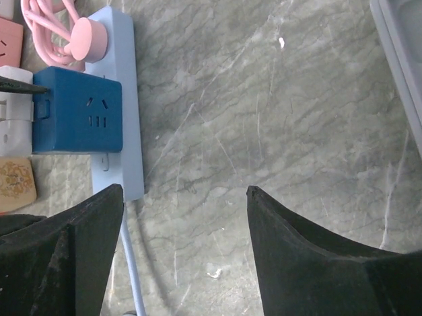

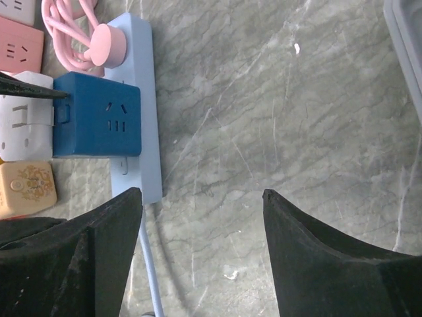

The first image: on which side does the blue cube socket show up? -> left
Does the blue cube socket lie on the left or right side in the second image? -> left
